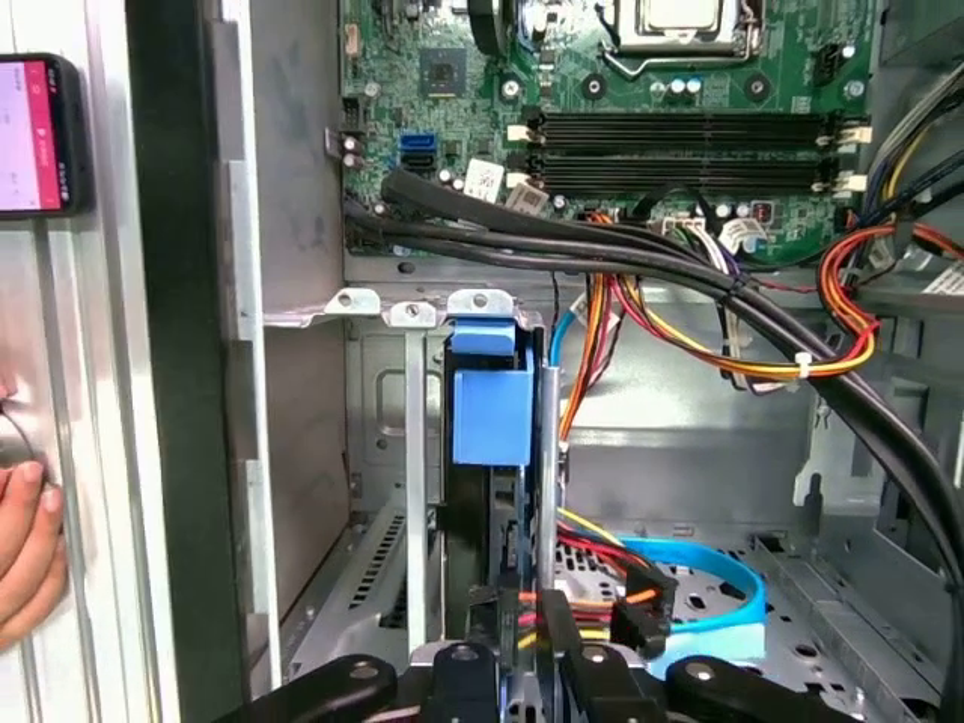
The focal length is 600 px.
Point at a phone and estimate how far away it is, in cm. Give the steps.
Position in the image: (45, 158)
Opposite edges: (46, 54), (46, 216)
Size in pixels = 216 - 54 = 162 px
Actual size ≈ 7.9 cm
Depth = focal length · actual size / size in pixels = 600 · 7.9 / 162 = 29.3 cm
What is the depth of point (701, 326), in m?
0.31
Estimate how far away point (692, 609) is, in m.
0.26
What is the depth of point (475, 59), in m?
0.28
